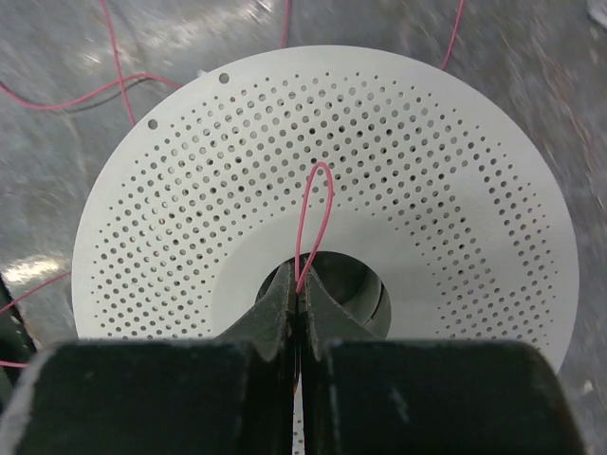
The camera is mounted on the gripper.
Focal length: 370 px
Pixel (57, 67) nearer to the lens than pixel (526, 263)? Write 1 for yes and 0 for no.
0

In this picture, how far from the camera is pixel (188, 332)? Roughly is fine. Tell me briefly.
Depth: 6 inches.

Is pixel (361, 285) at less than 3.1 inches from the camera? Write 1 for yes and 0 for no.
0

Compute the depth of pixel (156, 314) in camera coordinates. Roughly is fine. Answer in a sentence.
I'd say 6 inches.

Pixel (156, 314) is how far from pixel (461, 270)? Roughly is fine. Tell me briefly.
About 5 inches, straight-line.

Straight-line distance, pixel (188, 332) to pixel (526, 263)? Roughly is fine. Tell me briefly.
5 inches

need distance pixel (57, 67) to pixel (361, 285)
Roughly is fine. Answer in a sentence.
It's about 7 inches.

How far away does pixel (461, 270) sit from the point where this was shot? Roughly is fine. Answer in a sentence.
It's roughly 5 inches from the lens.

